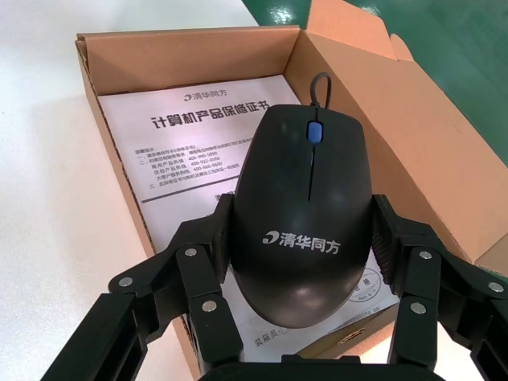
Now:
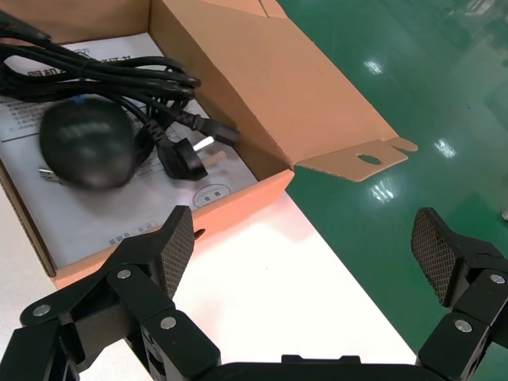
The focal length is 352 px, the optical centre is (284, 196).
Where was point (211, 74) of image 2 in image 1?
[367, 135]
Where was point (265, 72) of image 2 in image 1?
[416, 133]
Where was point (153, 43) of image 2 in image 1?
[289, 87]
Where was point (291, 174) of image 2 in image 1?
hidden
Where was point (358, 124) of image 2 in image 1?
[503, 197]
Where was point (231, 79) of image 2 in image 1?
[392, 144]
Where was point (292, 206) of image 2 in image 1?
hidden
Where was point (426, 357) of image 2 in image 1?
on the gripper
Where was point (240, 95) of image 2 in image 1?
[405, 166]
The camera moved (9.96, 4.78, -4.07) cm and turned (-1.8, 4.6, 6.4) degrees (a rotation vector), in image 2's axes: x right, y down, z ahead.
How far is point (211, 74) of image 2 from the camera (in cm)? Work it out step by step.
In image 1: (367, 135)
Lens distortion: small
Corrected for the turn = (367, 135) rotated by (1.8, -4.6, -6.4) degrees = (330, 117)
Parallax in x = 330 − 211 = 119 px
Pixels from centre = 330 − 284 = 46 px
Depth = (focal length × move right − pixels from centre × move ahead) ÷ parallax = (352 × 9.96 − 46 × (-4.07)) ÷ 119 = (3505.92 − (-187.22)) ÷ 119 = 3693.14 ÷ 119 = 31.0 cm
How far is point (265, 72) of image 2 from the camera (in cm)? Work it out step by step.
In image 1: (416, 133)
Lens distortion: small
Corrected for the turn = (416, 133) rotated by (1.8, -4.6, -6.4) degrees = (377, 111)
Parallax in x = 377 − 265 = 112 px
Pixels from centre = 377 − 284 = 93 px
Depth = (focal length × move right − pixels from centre × move ahead) ÷ parallax = (352 × 9.96 − 93 × (-4.07)) ÷ 112 = (3505.92 − (-378.51)) ÷ 112 = 3884.43 ÷ 112 = 34.7 cm
